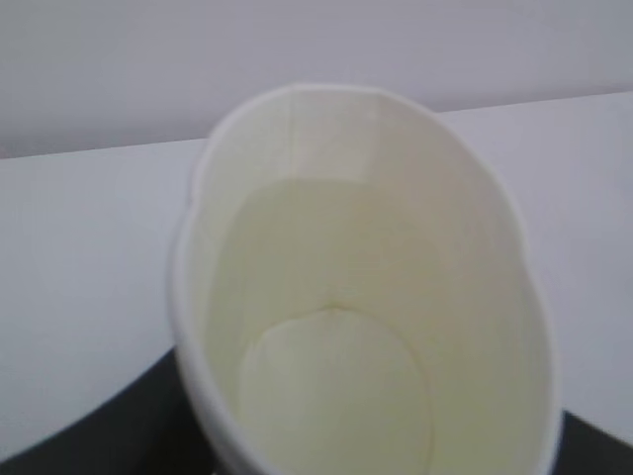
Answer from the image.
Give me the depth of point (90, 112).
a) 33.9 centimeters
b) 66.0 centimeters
a) 33.9 centimeters

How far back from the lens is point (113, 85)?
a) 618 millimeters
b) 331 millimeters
b) 331 millimeters

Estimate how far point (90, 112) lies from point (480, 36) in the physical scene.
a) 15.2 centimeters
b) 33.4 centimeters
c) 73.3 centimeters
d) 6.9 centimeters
b) 33.4 centimeters

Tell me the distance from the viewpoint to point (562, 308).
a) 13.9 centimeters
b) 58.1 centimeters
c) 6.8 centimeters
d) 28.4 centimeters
d) 28.4 centimeters

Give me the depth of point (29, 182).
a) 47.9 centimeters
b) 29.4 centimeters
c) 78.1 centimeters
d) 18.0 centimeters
b) 29.4 centimeters

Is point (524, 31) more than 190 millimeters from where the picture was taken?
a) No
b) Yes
b) Yes

